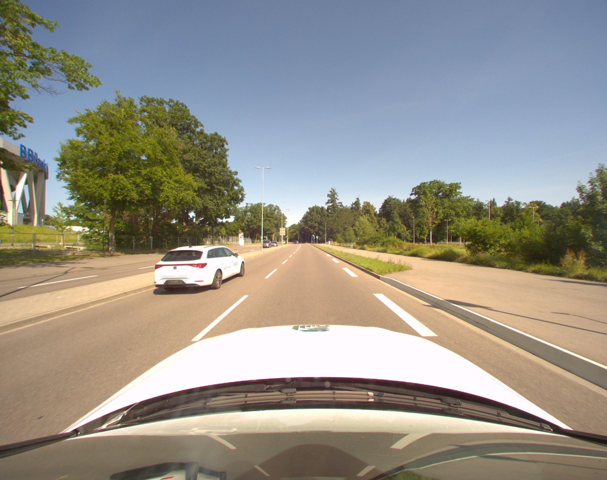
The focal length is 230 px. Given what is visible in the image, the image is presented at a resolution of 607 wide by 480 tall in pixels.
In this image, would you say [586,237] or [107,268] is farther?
[107,268]

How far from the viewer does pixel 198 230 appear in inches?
2038

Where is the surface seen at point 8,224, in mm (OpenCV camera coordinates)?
(-29408, -1359, 22347)

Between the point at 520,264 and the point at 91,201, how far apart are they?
108ft

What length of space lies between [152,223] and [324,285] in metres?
37.1

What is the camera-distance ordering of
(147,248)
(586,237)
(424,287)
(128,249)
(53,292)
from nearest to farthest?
(424,287) < (53,292) < (586,237) < (128,249) < (147,248)

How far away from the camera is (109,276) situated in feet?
36.7

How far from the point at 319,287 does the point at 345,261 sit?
8346mm

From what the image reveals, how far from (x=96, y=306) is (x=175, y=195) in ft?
65.6

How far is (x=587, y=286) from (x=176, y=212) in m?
37.4

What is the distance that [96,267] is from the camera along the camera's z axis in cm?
1541

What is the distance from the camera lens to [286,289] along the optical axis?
7.16 meters

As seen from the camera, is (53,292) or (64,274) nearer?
(53,292)

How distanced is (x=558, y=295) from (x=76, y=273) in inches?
828

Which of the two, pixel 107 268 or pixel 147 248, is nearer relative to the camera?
pixel 107 268

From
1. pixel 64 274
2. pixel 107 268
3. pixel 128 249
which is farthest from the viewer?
pixel 128 249

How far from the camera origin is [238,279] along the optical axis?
9169 millimetres

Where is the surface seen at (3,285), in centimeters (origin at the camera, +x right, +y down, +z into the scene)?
(-1268, 193, 947)

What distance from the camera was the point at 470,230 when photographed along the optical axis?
14.3 metres

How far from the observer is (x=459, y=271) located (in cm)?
981

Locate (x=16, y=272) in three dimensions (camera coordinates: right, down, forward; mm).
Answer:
(-15600, 1815, 12170)

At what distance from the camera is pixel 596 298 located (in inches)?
203

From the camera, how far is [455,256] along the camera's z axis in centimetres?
1502
